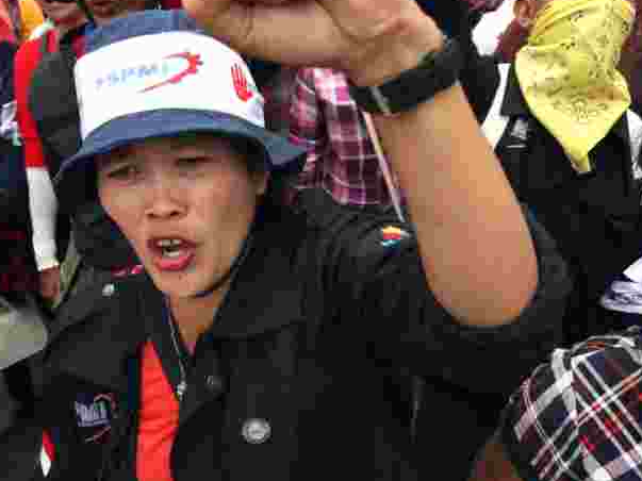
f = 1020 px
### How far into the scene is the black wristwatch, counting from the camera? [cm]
~64.7cm

